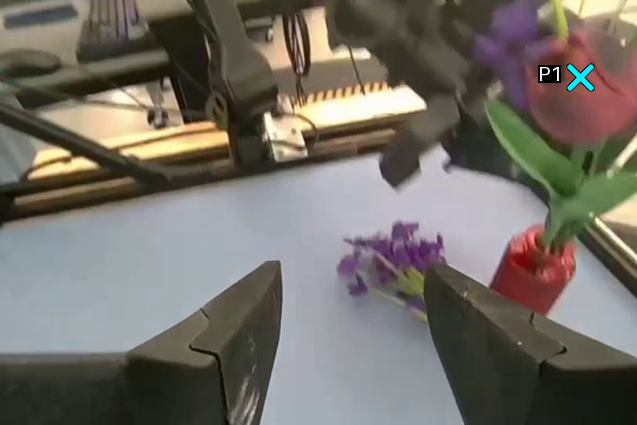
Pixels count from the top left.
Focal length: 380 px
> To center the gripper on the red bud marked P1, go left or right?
For the red bud marked P1, it's right.
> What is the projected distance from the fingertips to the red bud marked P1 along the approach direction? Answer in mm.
It's 96 mm.
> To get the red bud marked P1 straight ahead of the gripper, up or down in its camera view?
The gripper should go up.
